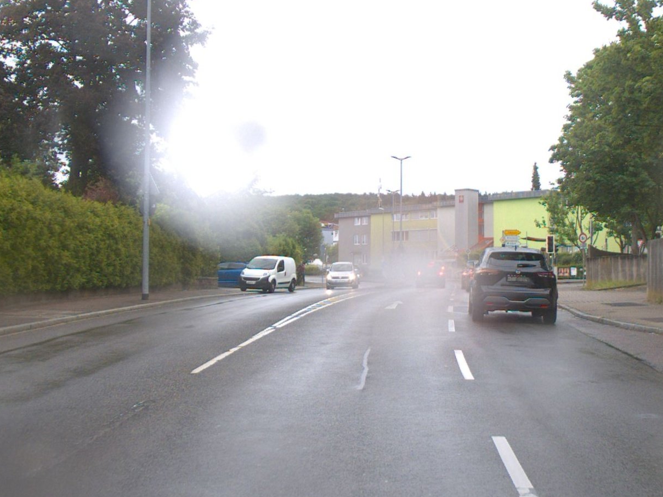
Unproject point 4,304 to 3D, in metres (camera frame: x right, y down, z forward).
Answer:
(-8.37, 1.36, 23.17)

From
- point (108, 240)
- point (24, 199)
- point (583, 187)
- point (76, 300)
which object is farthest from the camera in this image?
point (583, 187)

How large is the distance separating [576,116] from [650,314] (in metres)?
32.3

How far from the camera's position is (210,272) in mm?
43898

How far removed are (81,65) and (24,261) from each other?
34.5 feet

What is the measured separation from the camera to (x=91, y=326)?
60.8ft

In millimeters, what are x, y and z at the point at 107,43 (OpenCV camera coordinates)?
(-8727, -7644, 34983)

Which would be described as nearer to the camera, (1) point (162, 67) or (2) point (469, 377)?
(2) point (469, 377)

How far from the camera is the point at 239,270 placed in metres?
49.9

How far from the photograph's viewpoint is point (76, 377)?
10799mm

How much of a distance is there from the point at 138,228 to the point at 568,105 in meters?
29.3

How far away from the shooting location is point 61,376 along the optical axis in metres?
10.9

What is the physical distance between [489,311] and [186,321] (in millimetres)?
6561

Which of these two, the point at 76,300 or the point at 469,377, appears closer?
the point at 469,377

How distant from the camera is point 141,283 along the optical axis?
33.1m

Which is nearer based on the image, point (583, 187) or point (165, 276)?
point (165, 276)

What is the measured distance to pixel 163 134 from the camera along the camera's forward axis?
34103mm

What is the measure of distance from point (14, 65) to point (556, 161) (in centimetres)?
2855

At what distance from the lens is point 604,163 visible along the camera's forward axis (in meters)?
47.0

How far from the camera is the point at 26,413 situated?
27.7 feet

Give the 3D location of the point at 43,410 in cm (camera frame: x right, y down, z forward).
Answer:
(-275, 147, 863)

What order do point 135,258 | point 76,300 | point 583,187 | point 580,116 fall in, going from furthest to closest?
point 580,116
point 583,187
point 135,258
point 76,300

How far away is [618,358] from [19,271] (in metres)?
16.4
